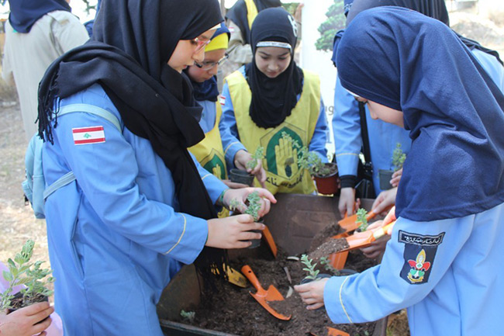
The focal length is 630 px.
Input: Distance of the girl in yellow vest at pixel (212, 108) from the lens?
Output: About 2.096 m.
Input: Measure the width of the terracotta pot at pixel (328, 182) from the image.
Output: 0.091 m
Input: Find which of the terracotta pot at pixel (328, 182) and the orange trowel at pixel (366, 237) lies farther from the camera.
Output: It's the terracotta pot.
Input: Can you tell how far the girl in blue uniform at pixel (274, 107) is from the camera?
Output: Close to 2.312 m.
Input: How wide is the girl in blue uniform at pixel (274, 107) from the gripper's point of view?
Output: About 0.369 m.
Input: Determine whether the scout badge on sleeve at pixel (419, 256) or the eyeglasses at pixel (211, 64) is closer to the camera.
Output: The scout badge on sleeve, I think.
